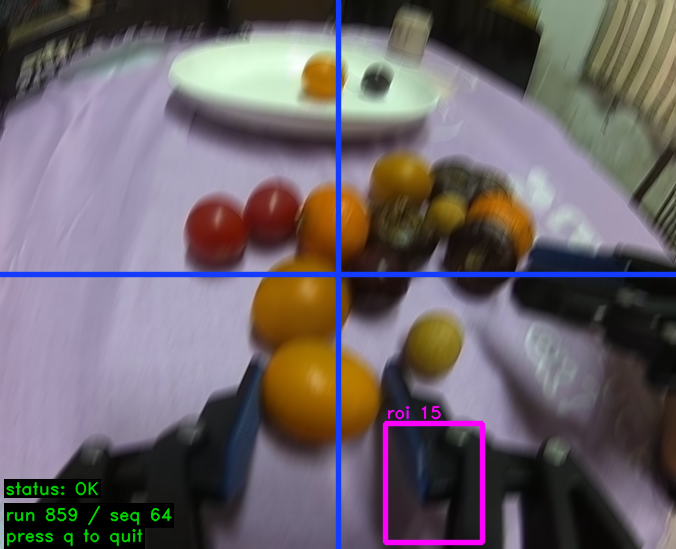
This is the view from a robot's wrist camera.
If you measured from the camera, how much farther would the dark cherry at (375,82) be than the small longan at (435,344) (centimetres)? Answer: I'd say 16.6 cm.
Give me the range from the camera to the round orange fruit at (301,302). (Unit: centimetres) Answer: The camera is 11.6 cm from the round orange fruit at (301,302).
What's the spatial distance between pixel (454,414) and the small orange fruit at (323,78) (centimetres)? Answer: Straight line: 27.7 cm.
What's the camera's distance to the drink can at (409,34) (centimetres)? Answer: About 44.8 cm from the camera.
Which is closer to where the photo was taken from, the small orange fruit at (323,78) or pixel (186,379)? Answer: That's pixel (186,379).
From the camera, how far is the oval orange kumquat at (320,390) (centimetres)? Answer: 9.6 cm or so.
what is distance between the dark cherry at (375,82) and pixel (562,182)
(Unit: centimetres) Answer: Straight line: 22.3 cm.
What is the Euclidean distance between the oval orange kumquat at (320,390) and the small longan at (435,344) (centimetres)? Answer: About 5.4 cm, straight-line.
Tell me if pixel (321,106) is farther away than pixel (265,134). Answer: Yes
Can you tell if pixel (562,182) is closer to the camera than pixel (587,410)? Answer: No
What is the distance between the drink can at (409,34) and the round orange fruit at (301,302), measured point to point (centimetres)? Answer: About 54.3 cm apart.
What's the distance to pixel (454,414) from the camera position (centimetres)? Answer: It's roughly 12.8 cm from the lens.
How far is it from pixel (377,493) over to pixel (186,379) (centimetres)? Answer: ~8.4 cm
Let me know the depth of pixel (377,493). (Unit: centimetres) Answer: I'd estimate 10.2 cm.
